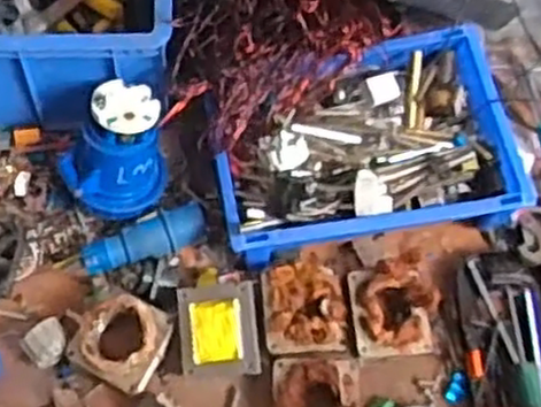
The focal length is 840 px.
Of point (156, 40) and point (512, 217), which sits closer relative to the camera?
point (156, 40)

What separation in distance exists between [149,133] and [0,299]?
0.769 feet

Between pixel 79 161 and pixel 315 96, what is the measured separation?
264 millimetres

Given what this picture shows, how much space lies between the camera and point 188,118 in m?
0.94

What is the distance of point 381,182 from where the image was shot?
2.924ft

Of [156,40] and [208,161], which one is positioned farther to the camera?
[208,161]

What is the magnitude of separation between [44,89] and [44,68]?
35 millimetres

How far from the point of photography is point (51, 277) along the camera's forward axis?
0.90m

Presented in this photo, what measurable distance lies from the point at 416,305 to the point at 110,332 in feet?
1.03

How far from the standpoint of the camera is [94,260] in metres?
0.87

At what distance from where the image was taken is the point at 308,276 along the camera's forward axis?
86.5 cm

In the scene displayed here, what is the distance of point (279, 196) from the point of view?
83.6 centimetres

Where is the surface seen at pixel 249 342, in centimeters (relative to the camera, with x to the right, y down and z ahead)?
(-2.1, 13.3, 84.5)

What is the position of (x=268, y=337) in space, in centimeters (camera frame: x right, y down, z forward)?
(-0.3, 13.0, 85.8)

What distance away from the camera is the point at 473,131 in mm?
912

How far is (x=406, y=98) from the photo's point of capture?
917mm

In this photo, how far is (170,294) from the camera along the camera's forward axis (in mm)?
855

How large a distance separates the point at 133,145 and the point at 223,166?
0.09 m

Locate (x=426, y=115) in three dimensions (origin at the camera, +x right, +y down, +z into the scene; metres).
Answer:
(0.172, -0.098, 0.928)

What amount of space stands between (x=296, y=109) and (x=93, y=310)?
29.8 centimetres
